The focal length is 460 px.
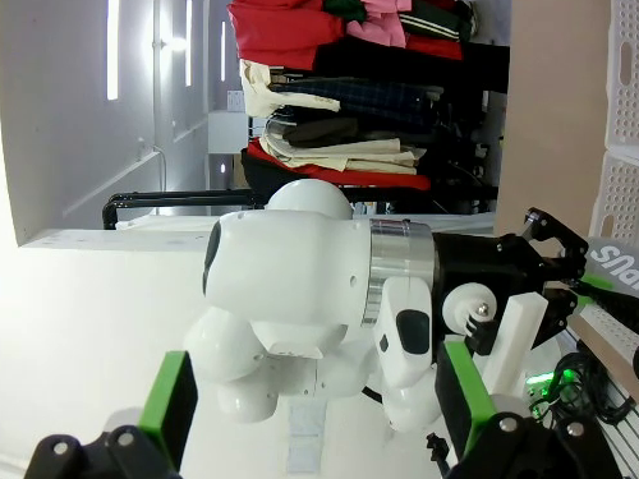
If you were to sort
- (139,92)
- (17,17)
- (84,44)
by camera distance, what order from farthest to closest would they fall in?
(139,92) → (84,44) → (17,17)

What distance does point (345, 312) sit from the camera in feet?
1.106

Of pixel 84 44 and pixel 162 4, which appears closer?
pixel 84 44

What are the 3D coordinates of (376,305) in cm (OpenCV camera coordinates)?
(4.1, 4.8, 33.0)

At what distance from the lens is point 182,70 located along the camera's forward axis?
471.3 cm

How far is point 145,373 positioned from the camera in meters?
1.941

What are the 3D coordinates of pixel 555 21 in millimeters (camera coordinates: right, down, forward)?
(398, -363, 648)

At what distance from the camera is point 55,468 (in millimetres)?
79

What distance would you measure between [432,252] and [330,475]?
1.948 metres

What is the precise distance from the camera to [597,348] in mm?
583

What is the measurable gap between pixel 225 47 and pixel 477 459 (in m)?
6.715

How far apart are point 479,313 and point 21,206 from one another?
2178 mm

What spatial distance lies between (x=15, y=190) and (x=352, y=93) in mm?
1560

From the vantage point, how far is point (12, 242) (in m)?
1.748

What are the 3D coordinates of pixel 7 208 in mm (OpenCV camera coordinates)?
(-1364, -125, 1704)

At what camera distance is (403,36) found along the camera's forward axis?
1639mm

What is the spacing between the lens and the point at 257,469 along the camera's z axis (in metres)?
1.918

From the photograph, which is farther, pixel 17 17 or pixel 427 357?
pixel 17 17

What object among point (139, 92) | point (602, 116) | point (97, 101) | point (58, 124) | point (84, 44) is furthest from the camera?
point (139, 92)

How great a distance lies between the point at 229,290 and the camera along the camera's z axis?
1.112 feet

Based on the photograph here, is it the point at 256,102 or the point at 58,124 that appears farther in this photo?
the point at 58,124

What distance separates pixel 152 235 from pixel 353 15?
4.101 feet

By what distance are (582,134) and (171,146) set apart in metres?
4.564
